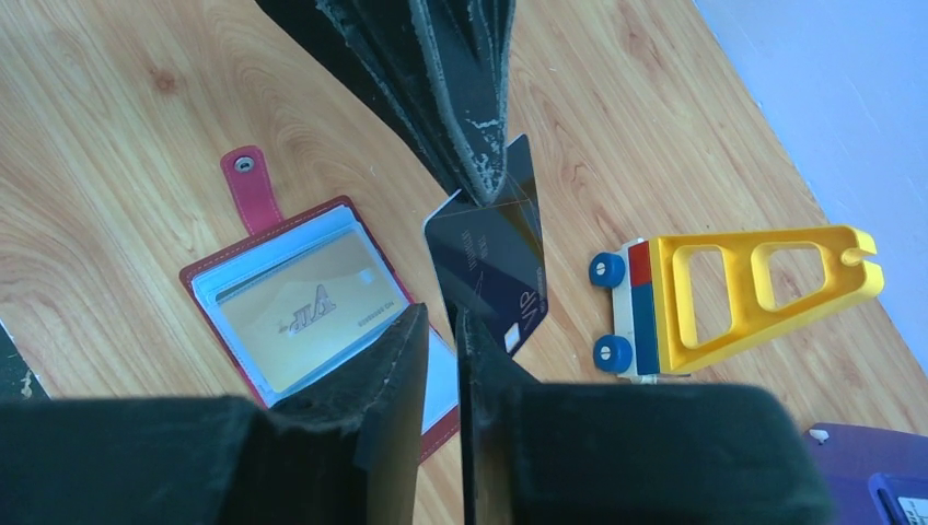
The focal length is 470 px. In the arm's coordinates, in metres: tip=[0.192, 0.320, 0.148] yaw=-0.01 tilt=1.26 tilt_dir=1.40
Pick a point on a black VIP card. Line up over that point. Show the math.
Black VIP card: pixel (485, 243)
Going straight down, the gripper lands at: (440, 316)
Offset right in the image ~ 0.004 m
Offset up in the image ~ 0.018 m
Image right, in the arm's axes = (cos(yaw), sin(yaw)) = (cos(-0.01), sin(-0.01)) = (1.000, -0.010)
Image up, in the arm's axes = (-sin(yaw), cos(yaw)) = (0.010, 1.000)
Move = offset right * image right + offset up * image up = 0.004 * (1.000, -0.010) + 0.018 * (0.010, 1.000) = (0.004, 0.018) m
Target = tip + move = (0.192, 0.320) + (0.004, 0.018) = (0.196, 0.338) m
Length of the move = sqrt(0.004**2 + 0.018**2) = 0.018 m
Already lined up (within 0.02 m)? 0.018 < 0.02, so yes
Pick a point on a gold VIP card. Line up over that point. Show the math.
Gold VIP card: pixel (304, 308)
Going straight down, the gripper lands at: (440, 316)
Offset right in the image ~ -0.024 m
Offset up in the image ~ 0.028 m
Image right, in the arm's axes = (cos(yaw), sin(yaw)) = (cos(-0.01), sin(-0.01)) = (1.000, -0.010)
Image up, in the arm's axes = (-sin(yaw), cos(yaw)) = (0.010, 1.000)
Move = offset right * image right + offset up * image up = -0.024 * (1.000, -0.010) + 0.028 * (0.010, 1.000) = (-0.024, 0.028) m
Target = tip + move = (0.192, 0.320) + (-0.024, 0.028) = (0.168, 0.348) m
Length of the move = sqrt((-0.024)**2 + 0.028**2) = 0.037 m
Already lined up (within 0.02 m)? 0.037 >= 0.02, so no
